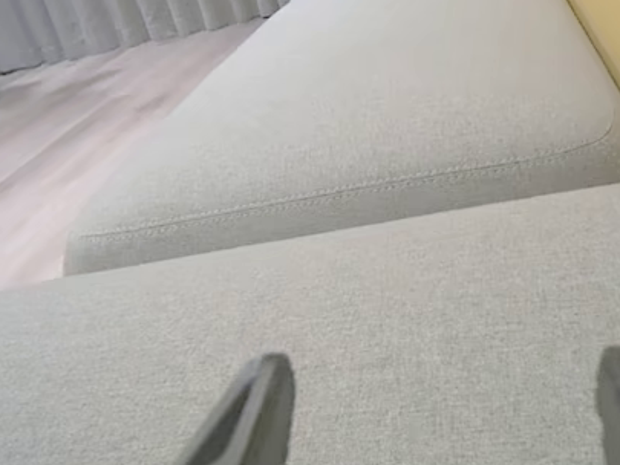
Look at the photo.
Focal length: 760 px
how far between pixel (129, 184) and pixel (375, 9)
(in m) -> About 0.578 meters
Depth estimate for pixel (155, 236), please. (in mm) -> About 713 millimeters
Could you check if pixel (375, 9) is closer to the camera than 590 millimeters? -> No
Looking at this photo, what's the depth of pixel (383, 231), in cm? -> About 48.1 centimeters
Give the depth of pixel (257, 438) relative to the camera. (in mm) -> About 91 millimeters
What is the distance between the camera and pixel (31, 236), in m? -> About 1.851 meters
